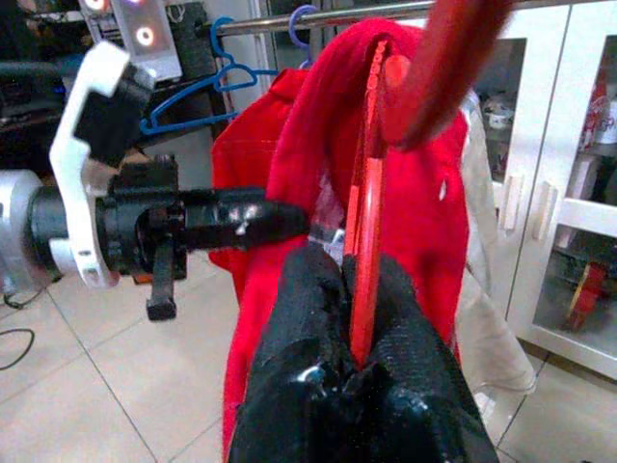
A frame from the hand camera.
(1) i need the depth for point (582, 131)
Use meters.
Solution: 0.697 meters
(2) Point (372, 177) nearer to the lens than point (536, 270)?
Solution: yes
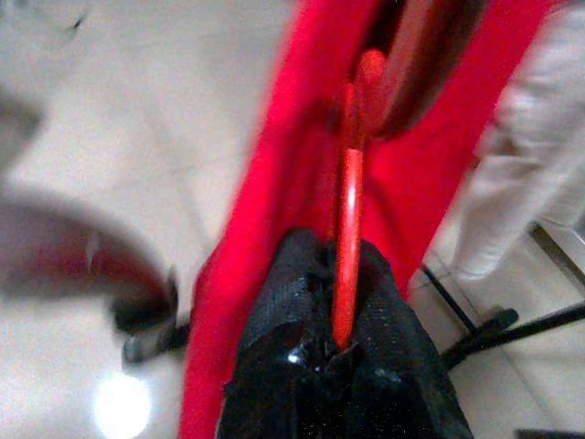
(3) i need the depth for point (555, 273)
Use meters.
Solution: 0.974 meters
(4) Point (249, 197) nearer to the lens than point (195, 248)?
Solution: yes
